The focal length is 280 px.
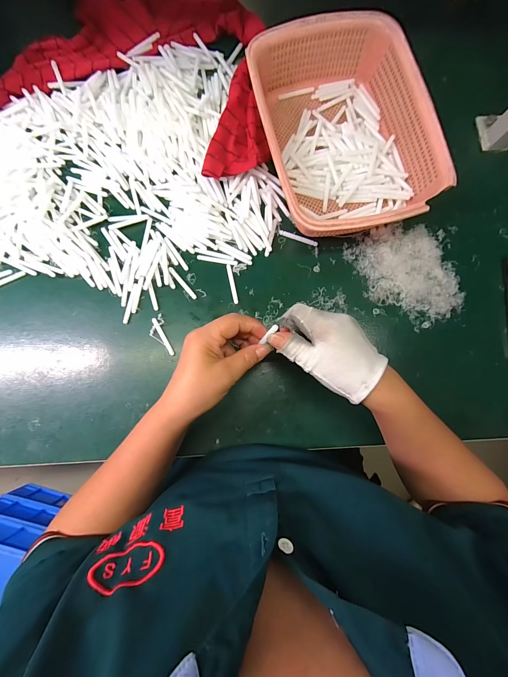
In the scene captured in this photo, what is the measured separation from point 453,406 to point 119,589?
16.92 inches

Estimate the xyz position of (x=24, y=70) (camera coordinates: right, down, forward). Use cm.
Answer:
(-34.6, -40.4, 41.6)

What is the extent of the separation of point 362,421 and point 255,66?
484mm

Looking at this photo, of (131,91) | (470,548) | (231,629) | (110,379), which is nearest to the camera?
(231,629)

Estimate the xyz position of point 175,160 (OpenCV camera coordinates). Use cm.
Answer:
(-11.7, -26.6, 41.2)

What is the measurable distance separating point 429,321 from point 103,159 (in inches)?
21.12

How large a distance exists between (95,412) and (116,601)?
25.0cm

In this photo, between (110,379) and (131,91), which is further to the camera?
(131,91)

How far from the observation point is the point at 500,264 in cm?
40.8

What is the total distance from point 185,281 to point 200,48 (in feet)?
1.25

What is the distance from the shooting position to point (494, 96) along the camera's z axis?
16.97 inches

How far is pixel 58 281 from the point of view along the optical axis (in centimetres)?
39.6

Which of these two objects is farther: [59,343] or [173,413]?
[59,343]

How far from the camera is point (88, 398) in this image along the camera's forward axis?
0.38m

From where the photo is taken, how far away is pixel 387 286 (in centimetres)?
38.9

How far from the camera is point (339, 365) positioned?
10.58 inches

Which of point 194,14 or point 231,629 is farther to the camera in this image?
point 194,14

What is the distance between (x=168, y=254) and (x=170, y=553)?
0.35m

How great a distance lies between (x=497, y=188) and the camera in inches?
16.70

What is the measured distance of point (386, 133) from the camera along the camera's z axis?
421mm

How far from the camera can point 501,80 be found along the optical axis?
433 mm

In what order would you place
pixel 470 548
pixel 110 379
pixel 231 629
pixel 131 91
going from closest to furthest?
1. pixel 231 629
2. pixel 470 548
3. pixel 110 379
4. pixel 131 91

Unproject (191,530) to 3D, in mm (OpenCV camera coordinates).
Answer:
(-47, 143, 206)
